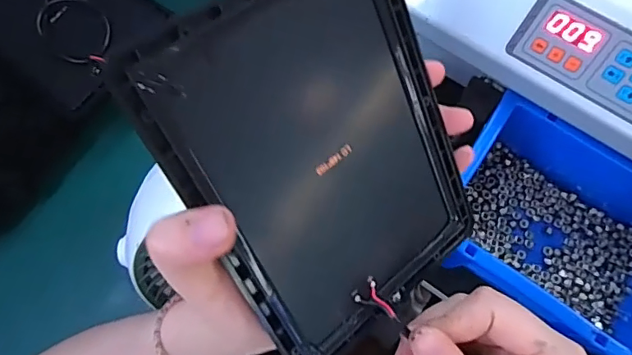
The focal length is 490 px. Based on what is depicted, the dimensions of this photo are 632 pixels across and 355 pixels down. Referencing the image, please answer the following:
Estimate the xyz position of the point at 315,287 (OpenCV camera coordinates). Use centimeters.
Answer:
(0.0, 4.7, 21.5)

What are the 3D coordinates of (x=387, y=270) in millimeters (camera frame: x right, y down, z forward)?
(34, 44, 234)

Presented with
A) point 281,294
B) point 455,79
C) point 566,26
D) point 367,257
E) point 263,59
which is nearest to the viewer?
point 263,59

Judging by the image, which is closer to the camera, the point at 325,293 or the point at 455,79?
the point at 325,293

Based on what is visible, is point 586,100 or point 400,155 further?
point 586,100

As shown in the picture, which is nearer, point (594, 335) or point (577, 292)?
point (594, 335)

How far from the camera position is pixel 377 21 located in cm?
19.5

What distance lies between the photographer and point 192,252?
0.525 feet

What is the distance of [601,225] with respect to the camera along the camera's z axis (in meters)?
0.39

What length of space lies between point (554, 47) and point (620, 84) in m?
0.04

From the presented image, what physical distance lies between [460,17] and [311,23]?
164mm

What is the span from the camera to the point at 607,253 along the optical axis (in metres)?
0.38

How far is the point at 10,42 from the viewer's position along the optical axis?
0.36m

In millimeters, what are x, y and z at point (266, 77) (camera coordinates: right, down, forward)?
(-18, -37, 176)

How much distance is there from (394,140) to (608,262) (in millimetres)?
257

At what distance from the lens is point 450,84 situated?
0.36 metres

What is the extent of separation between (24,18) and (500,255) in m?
0.42

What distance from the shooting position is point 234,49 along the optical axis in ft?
0.54

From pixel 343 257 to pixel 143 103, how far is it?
114mm

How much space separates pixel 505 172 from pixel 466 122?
0.634ft

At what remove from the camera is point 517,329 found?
22.1 centimetres

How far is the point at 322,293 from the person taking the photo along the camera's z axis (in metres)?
0.22

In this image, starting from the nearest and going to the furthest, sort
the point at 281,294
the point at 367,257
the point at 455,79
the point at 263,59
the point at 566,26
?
the point at 263,59 < the point at 281,294 < the point at 367,257 < the point at 566,26 < the point at 455,79
